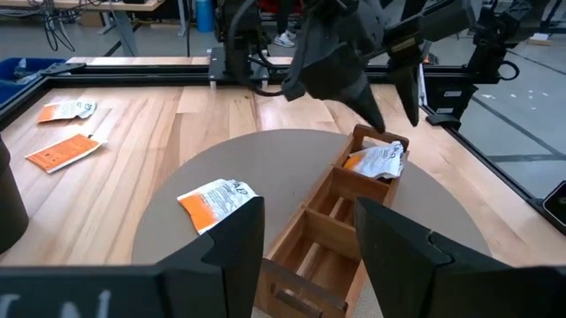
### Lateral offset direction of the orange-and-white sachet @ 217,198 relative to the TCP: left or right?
Left.

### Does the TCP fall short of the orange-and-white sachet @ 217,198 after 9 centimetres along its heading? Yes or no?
Yes.

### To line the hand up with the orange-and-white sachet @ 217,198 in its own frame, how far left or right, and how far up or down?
9.0 centimetres to the left and 9.9 centimetres down.

